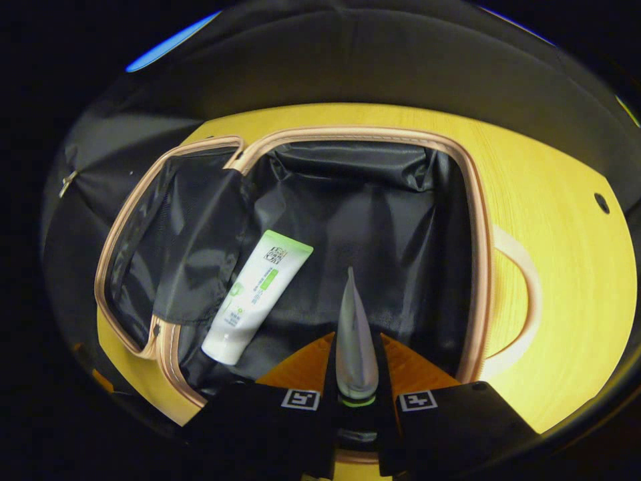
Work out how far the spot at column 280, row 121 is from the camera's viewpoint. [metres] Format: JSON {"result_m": 0.393}
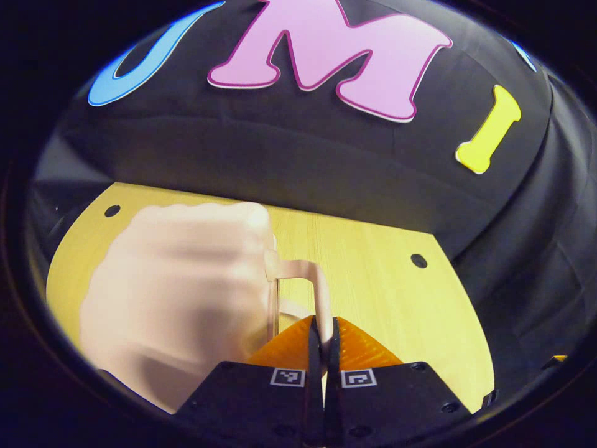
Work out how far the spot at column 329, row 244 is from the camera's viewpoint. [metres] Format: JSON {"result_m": 0.432}
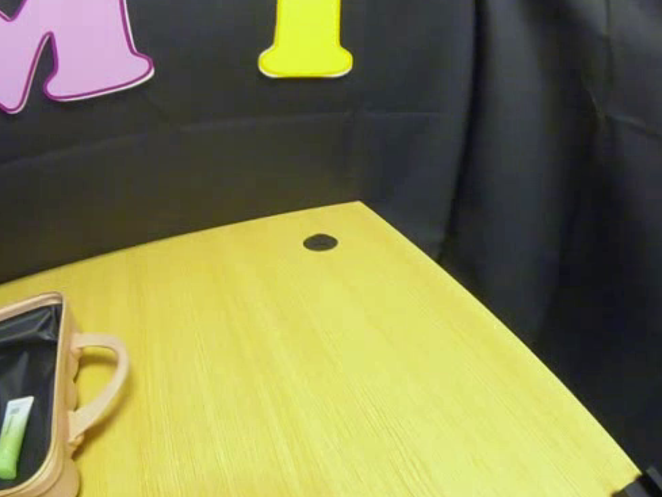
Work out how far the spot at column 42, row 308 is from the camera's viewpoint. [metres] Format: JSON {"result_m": 0.479}
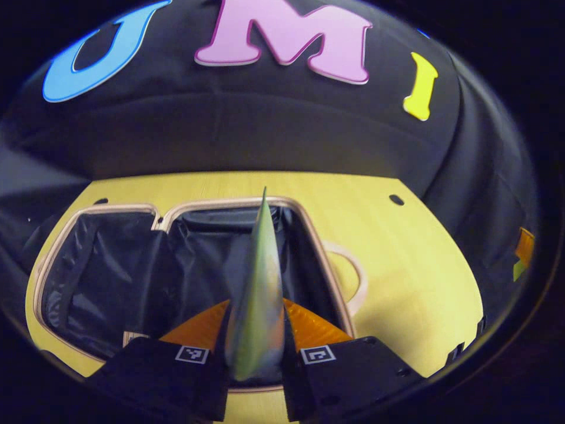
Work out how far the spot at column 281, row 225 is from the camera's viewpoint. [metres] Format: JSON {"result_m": 0.340}
